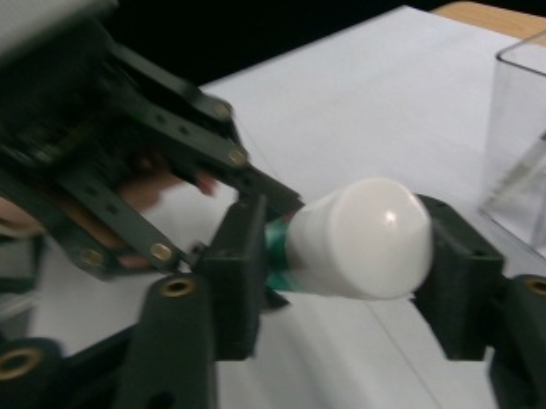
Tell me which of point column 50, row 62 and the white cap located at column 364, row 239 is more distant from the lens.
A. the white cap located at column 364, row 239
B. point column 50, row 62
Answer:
B
